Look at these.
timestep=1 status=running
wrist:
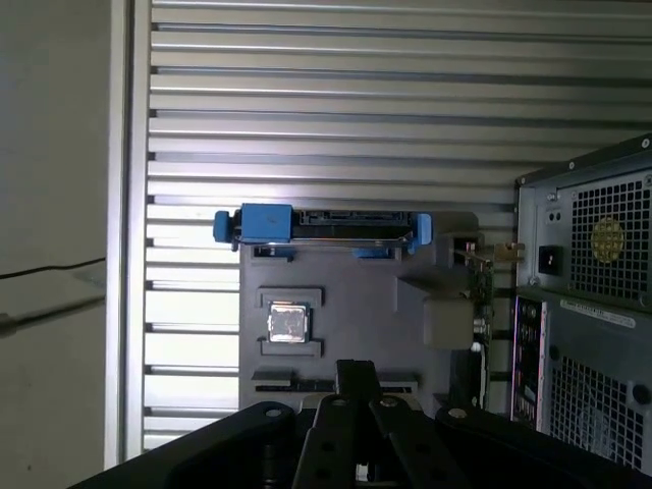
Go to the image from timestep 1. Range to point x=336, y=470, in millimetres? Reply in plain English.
It's about 79 mm away.
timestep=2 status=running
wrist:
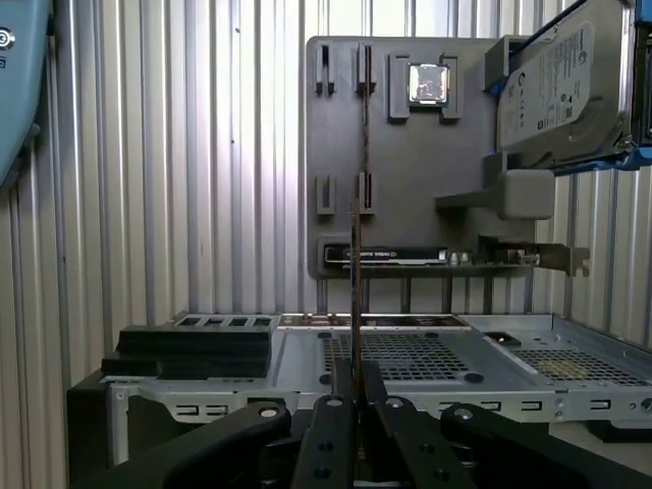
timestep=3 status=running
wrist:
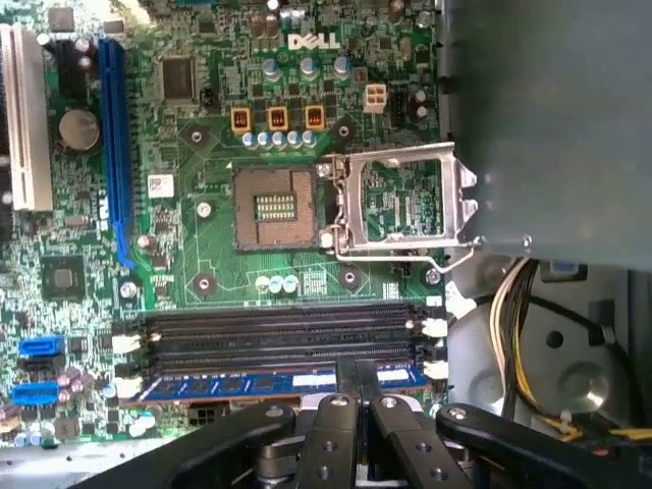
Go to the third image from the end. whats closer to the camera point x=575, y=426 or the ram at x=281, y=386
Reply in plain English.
Should be point x=575, y=426.
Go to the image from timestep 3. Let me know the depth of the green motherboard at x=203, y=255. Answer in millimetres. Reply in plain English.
Roughly 207 mm.
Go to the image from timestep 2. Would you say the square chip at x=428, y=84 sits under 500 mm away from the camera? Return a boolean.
True
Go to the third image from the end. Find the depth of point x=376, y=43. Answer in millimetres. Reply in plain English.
Maybe 368 mm.
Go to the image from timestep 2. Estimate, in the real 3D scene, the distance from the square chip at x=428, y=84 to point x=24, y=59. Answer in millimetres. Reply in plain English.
Roughly 328 mm in a straight line.
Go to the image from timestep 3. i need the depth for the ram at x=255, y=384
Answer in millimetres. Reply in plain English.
Maybe 189 mm.
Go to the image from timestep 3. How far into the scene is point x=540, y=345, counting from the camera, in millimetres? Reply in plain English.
Close to 223 mm.
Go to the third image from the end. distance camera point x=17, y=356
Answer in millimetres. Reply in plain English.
Approximately 1156 mm.
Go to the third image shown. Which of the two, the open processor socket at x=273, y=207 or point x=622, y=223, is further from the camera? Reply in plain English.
The open processor socket at x=273, y=207 is deeper.
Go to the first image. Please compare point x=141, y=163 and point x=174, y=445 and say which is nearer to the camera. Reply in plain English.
The closer one is point x=174, y=445.
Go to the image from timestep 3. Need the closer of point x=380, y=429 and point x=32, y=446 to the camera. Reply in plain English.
Point x=380, y=429 is closest.
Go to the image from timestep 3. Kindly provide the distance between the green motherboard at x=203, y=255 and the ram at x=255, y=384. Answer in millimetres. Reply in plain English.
Roughly 70 mm.
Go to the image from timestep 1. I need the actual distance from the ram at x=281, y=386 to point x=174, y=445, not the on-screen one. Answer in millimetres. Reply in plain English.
It's about 266 mm.
